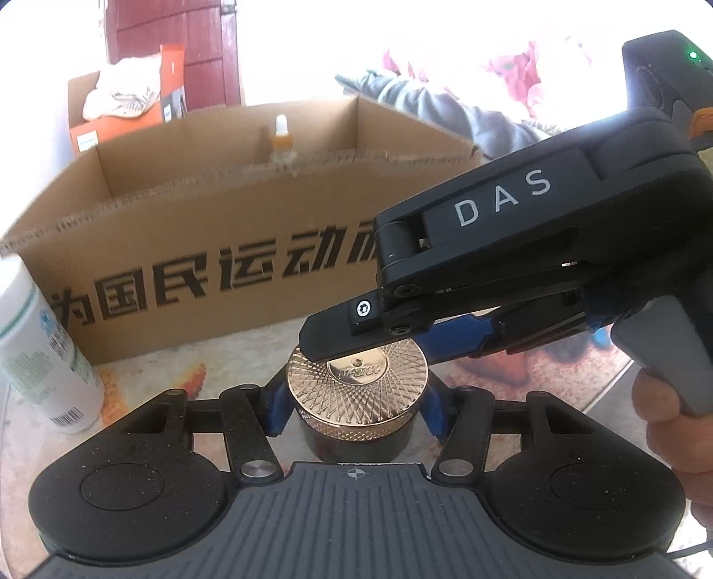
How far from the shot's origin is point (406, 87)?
28.54 inches

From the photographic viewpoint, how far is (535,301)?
0.127 metres

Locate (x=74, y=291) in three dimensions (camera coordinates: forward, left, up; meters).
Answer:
(0.139, 0.160, 0.002)

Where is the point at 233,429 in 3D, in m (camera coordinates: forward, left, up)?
(0.076, 0.032, -0.034)

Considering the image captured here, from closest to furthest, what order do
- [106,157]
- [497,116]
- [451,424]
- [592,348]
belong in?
[451,424] < [592,348] < [106,157] < [497,116]

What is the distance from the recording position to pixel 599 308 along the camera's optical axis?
0.082m

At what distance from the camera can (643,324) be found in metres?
0.068

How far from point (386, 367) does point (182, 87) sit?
1591mm

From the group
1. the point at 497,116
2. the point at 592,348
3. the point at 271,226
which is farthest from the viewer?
the point at 497,116

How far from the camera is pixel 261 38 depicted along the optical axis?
1416 millimetres

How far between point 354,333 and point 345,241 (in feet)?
0.317

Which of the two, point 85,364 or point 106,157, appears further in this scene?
point 106,157

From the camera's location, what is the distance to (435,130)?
0.218 meters

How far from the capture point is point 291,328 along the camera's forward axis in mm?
217

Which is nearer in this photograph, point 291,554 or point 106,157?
point 291,554

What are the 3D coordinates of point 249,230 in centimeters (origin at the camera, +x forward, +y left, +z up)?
(16.5, 5.6, 3.3)

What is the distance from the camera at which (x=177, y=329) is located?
188mm

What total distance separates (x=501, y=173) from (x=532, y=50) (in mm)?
859

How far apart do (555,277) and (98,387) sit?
23.8 cm

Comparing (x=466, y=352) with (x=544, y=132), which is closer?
(x=466, y=352)

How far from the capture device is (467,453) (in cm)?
6.7

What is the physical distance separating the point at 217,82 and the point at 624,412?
209.5 cm

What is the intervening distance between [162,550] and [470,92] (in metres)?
0.906
